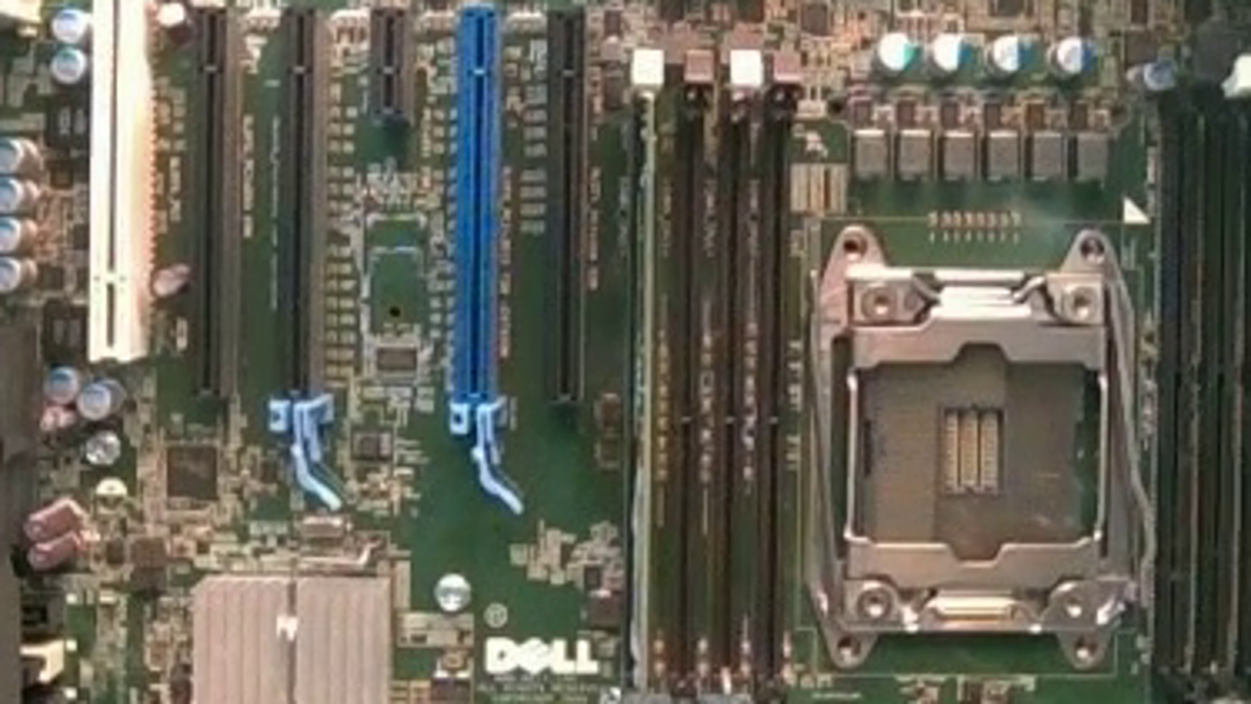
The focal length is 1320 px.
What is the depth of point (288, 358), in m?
0.301
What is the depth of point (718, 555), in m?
0.307
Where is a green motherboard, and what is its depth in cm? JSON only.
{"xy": [562, 151], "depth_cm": 30.5}
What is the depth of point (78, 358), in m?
0.308
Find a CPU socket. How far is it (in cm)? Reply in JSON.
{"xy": [975, 508], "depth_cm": 30.8}
